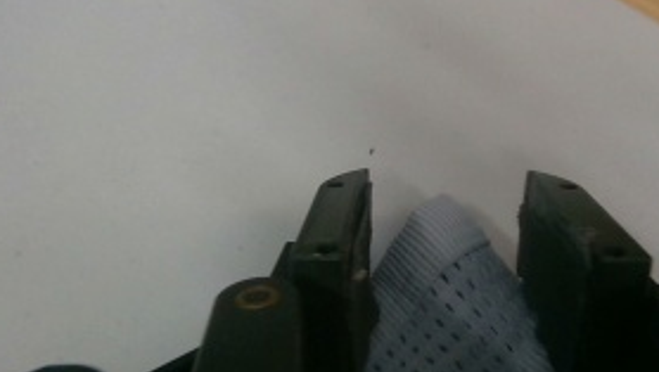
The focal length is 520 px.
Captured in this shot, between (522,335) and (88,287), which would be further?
(88,287)

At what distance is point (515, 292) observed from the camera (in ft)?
0.296

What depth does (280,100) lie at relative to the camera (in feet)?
0.446

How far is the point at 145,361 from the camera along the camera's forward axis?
117 millimetres

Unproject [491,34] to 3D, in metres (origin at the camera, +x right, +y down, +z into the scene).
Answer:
(0.044, -0.041, 0.136)

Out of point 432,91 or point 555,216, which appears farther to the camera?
point 432,91

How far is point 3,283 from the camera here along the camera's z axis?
12.8 cm

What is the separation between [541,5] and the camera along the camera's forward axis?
0.137m

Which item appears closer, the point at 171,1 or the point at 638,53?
the point at 638,53

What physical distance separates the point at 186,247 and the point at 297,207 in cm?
2.7

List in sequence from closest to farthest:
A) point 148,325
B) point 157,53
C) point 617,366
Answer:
1. point 617,366
2. point 148,325
3. point 157,53

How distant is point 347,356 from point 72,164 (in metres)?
0.096

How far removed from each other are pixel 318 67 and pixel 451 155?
4.3 centimetres

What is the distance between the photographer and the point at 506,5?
13.8 centimetres

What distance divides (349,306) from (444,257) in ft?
0.091

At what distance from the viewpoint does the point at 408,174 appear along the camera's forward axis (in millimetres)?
125

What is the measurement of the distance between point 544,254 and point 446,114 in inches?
2.20

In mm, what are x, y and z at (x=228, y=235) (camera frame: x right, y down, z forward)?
(-23, 12, 125)

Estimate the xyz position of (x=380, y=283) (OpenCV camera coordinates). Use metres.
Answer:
(0.010, 0.018, 0.097)

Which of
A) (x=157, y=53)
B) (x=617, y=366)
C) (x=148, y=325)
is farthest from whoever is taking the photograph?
(x=157, y=53)

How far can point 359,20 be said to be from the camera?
0.466 ft

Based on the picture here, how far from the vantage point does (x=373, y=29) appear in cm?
14.1
